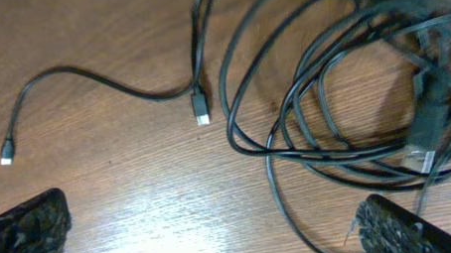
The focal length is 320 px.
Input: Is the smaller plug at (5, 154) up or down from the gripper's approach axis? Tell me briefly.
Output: Go down.
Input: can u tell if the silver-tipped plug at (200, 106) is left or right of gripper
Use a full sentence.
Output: Relative to the gripper, the silver-tipped plug at (200, 106) is on the left.
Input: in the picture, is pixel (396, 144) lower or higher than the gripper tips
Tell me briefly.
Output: Pixel (396, 144) is higher in the picture.
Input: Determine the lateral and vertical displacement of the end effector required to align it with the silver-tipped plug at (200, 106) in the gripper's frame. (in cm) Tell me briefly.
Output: Go 1.4 centimeters left and 3.1 centimeters down.
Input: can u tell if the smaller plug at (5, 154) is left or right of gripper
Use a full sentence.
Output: Relative to the gripper, the smaller plug at (5, 154) is on the left.
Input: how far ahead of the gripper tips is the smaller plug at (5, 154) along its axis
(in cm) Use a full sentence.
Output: The axial distance from the jaws to the smaller plug at (5, 154) is 16.9 centimeters.
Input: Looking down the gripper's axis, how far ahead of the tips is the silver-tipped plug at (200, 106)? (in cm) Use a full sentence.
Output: For the fingertips to be even with the silver-tipped plug at (200, 106), the arm must advance 12.2 centimeters.
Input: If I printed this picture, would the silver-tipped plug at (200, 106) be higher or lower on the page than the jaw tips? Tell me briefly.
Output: The silver-tipped plug at (200, 106) is higher in the picture.
